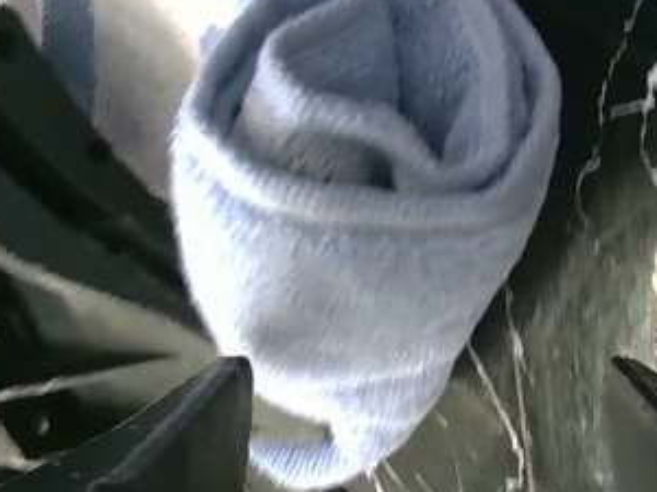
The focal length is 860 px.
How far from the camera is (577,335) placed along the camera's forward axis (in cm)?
15.9

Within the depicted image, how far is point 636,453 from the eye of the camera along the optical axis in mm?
121

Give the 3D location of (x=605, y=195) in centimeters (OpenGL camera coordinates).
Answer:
(4.5, 0.8, -13.5)

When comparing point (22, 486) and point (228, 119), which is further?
point (228, 119)

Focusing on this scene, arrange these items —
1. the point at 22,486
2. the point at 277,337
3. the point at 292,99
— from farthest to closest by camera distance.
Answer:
the point at 277,337 → the point at 292,99 → the point at 22,486

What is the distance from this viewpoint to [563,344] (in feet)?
0.54

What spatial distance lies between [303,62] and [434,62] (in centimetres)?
2.1

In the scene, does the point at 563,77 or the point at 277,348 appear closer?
the point at 563,77

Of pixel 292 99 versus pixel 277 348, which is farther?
pixel 277 348

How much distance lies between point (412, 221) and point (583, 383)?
62mm

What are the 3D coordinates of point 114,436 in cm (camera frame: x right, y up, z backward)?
(-2.6, -2.4, -10.9)

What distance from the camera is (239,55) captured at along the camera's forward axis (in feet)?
0.46

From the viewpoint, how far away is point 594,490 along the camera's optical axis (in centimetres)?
18.1

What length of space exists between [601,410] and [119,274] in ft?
0.35

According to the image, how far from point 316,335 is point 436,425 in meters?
0.09

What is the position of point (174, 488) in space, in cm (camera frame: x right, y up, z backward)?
(-1.9, -3.0, -10.7)

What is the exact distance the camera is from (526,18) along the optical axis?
0.13 m

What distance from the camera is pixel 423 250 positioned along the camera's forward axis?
0.427 ft

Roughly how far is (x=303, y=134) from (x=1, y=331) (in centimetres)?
11.3

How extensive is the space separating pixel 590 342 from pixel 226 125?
7.8 cm

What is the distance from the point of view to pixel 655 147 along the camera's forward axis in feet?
0.40

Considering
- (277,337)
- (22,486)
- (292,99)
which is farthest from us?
(277,337)

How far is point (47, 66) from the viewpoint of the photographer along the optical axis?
0.22m
